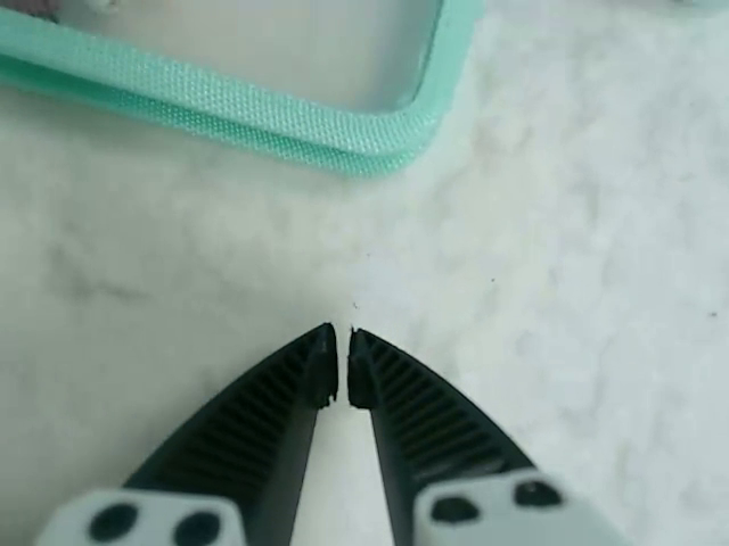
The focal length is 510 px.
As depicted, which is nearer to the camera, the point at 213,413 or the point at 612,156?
the point at 213,413

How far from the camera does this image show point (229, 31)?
0.166m

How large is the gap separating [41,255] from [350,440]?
10.9 centimetres

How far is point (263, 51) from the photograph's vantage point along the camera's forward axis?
0.167 m

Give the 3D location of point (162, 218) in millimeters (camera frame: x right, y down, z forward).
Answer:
(-66, -17, 159)

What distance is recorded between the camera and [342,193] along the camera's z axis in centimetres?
16.7

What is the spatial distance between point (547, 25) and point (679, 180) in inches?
2.85

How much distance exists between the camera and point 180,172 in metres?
0.159

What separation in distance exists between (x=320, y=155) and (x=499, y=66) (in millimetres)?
71

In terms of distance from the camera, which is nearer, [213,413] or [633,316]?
[213,413]

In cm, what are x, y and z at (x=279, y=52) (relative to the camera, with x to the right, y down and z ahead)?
(-3.1, -7.2, 16.7)

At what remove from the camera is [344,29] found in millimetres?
169

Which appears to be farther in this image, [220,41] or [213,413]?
[220,41]

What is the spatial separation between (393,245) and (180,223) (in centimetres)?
6.7

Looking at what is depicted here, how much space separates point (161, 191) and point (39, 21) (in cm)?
5.8

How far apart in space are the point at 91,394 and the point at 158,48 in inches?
4.28

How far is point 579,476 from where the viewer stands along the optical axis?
0.172m

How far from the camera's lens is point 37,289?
15.4cm

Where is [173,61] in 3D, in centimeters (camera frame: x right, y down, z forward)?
(-5.8, -6.1, 14.9)

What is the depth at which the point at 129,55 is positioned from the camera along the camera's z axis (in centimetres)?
14.7

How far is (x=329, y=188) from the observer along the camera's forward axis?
167mm
